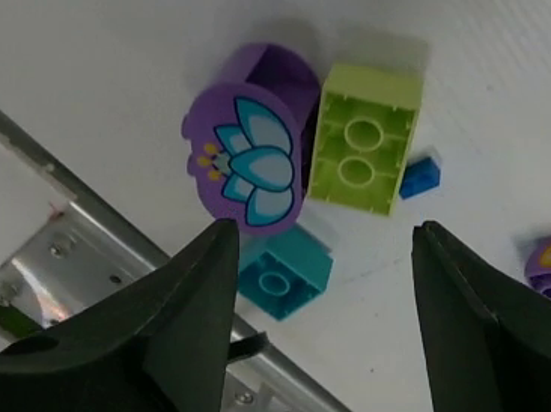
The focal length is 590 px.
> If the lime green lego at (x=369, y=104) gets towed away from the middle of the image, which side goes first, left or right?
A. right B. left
A.
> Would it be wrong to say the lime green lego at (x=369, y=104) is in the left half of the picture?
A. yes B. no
A.
